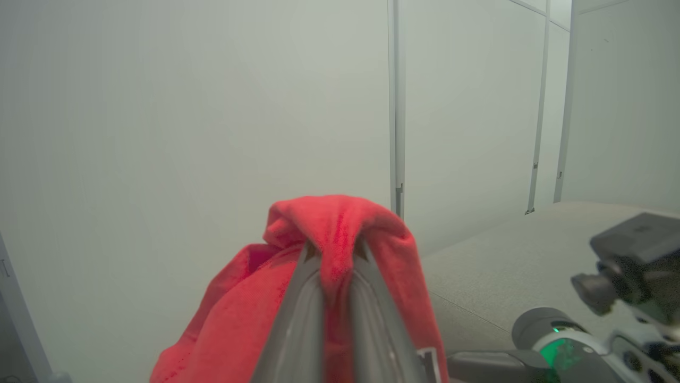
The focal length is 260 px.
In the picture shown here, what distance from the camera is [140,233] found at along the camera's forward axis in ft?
1.82

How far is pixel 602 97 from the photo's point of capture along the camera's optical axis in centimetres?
114.0

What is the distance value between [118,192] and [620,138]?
6.090ft

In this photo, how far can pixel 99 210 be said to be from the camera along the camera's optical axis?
50.7 cm

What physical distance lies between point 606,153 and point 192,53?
67.15 inches

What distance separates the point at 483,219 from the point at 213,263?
1256 millimetres

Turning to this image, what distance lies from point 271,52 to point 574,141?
4.932ft

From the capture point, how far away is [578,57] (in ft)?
3.88

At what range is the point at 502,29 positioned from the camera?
3.629ft

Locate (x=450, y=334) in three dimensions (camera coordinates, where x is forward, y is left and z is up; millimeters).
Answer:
(514, -220, -263)

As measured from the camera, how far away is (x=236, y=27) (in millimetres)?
585

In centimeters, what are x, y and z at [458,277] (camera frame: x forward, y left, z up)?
(58.5, -26.6, -17.0)

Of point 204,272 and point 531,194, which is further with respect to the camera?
point 531,194

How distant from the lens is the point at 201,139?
0.59 m

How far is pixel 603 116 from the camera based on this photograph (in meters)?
1.15

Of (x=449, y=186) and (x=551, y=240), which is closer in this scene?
(x=551, y=240)

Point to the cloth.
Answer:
(340, 223)

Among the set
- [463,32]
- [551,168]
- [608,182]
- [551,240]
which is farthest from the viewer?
[551,168]
